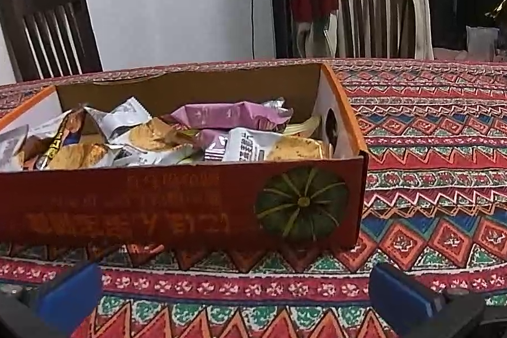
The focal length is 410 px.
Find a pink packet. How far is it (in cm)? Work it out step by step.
Position in the image: (245, 115)
Endpoints: (172, 113), (290, 117)
Size in pixels = √((290 − 172)² + (117 − 113)²) = 118 px
Actual size ≈ 10.5 cm
Depth = focal length × actual size / size in pixels = 410 × 10.5 / 118 = 36.5 cm
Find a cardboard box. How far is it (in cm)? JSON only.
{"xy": [263, 204], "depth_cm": 25.2}
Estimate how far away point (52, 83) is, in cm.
79.2
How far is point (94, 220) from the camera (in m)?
0.271
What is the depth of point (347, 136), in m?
0.279
